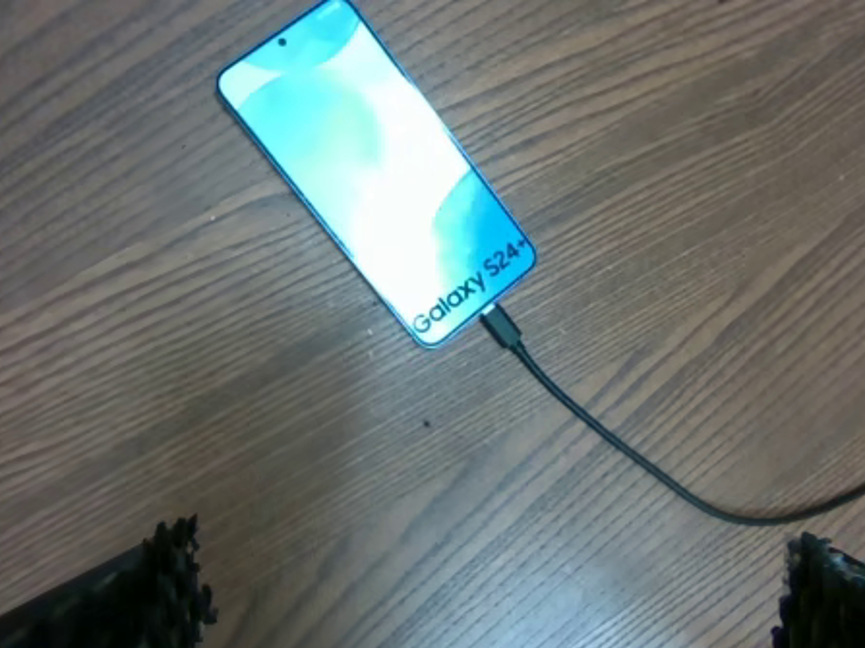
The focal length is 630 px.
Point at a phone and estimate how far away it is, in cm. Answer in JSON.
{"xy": [324, 97], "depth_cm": 28.9}
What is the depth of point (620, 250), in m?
0.338
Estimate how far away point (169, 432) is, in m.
0.287
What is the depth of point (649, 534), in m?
0.350
